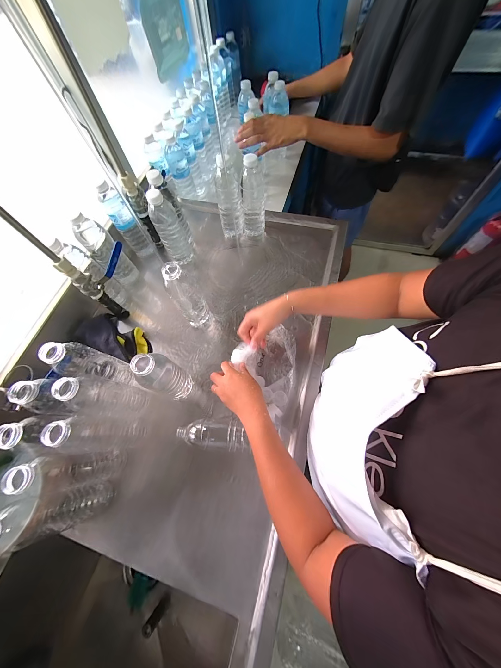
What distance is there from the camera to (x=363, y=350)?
33.5 cm

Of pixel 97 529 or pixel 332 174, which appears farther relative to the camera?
pixel 332 174

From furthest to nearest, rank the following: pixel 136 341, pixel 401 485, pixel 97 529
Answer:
pixel 136 341 → pixel 97 529 → pixel 401 485

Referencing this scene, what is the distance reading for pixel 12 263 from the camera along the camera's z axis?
545 mm

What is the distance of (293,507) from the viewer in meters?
0.314

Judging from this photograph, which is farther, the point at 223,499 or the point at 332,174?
the point at 332,174

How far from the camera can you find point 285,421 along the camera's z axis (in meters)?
0.480

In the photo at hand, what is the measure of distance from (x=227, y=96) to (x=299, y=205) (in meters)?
0.975

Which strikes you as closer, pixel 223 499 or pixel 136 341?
pixel 223 499

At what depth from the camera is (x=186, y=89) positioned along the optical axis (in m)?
0.754

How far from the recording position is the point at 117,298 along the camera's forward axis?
2.037 feet

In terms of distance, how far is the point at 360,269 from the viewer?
185.2 cm

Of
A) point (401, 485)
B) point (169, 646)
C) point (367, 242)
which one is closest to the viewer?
point (401, 485)

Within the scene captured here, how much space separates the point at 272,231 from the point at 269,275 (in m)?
0.161

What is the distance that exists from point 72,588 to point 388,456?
990mm

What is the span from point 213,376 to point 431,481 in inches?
14.99

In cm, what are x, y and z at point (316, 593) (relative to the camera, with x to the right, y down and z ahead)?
(7.5, 29.6, 26.4)

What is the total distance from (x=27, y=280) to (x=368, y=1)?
228.8cm

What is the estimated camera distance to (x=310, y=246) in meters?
0.665

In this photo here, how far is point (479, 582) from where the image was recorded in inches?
5.37

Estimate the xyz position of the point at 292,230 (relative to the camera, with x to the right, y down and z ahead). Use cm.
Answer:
(12.5, -31.2, 69.8)

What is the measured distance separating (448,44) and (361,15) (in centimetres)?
163.2

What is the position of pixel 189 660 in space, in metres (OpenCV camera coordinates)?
(-0.175, 0.946, 0.670)
